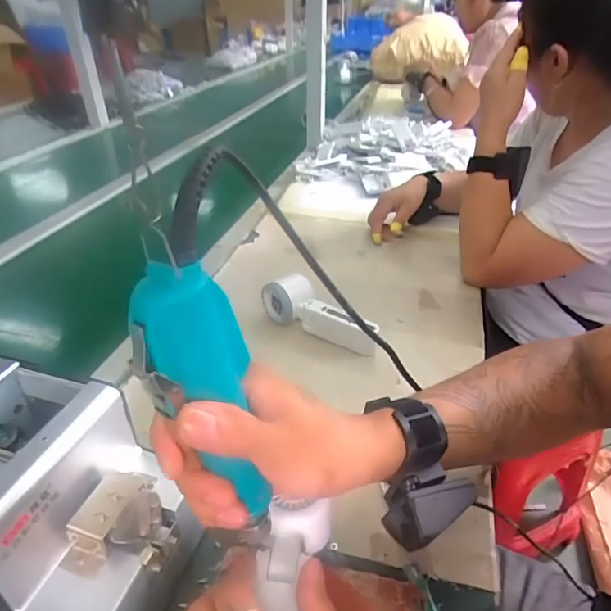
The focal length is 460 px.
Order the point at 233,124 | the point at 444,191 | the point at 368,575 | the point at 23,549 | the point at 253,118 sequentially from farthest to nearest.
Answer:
the point at 253,118, the point at 233,124, the point at 444,191, the point at 368,575, the point at 23,549

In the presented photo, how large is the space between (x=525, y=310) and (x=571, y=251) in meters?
0.185

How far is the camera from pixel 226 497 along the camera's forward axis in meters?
0.250

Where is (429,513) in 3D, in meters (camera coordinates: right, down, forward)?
(0.078, 0.131, 0.285)

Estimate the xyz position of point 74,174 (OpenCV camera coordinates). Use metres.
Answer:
(-0.790, -0.449, 1.622)

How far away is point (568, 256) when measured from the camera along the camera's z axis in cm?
61.9

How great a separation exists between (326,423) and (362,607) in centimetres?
14.2

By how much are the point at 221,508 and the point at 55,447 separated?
4.48 inches

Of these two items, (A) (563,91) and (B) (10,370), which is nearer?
(B) (10,370)

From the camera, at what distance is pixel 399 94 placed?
1.888 meters

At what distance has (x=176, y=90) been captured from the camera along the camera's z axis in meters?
1.869

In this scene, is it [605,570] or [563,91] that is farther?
[605,570]

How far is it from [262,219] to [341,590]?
0.672m

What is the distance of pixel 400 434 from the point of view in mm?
294

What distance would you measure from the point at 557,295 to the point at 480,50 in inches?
40.13

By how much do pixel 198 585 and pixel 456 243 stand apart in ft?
2.279

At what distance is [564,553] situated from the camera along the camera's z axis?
103.9cm

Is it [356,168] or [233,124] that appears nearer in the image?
[356,168]

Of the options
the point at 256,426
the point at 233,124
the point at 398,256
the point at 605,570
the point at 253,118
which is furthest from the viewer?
the point at 253,118

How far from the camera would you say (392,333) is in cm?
60.0

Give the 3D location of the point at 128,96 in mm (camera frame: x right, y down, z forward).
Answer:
(-630, -748, 1697)

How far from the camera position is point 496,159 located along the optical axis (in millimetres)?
634

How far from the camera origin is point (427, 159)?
3.680 ft
